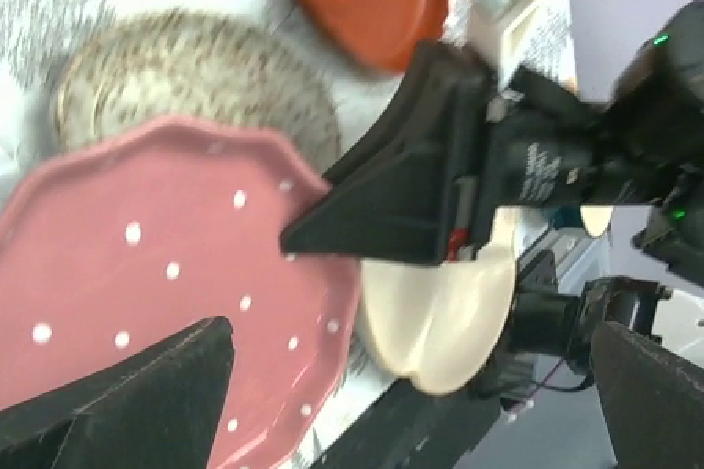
- What distance is the pink plate @ (x=143, y=233) from the robot's fingertips?
- Roughly 16.1 centimeters.
- How far should you strafe to line up with the speckled beige plate @ (x=214, y=68)?
- Left 10.2 centimeters.
- How far in front of the end effector tip, along its axis, is the speckled beige plate @ (x=214, y=68)?
- Roughly 18.9 centimeters.
